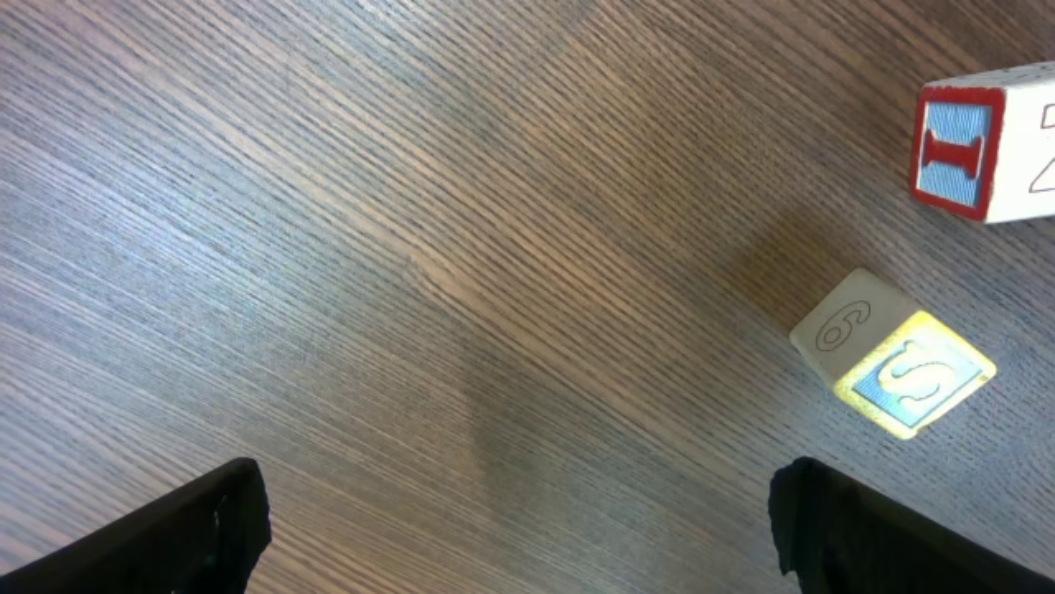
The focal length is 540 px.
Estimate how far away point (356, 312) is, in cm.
17.5
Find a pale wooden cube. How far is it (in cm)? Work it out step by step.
Position in the image: (899, 365)
Endpoints: (852, 405), (923, 312)
Size in pixels = √((923 - 852)² + (405 - 312)²) = 117 px
Actual size ≈ 2.9 cm
Distance = focal length × actual size / size in pixels = 540 × 2.9 / 117 = 13.4 cm
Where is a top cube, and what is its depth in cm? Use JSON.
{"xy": [983, 146], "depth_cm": 11.8}
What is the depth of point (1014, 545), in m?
0.194
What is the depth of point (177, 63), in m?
0.148
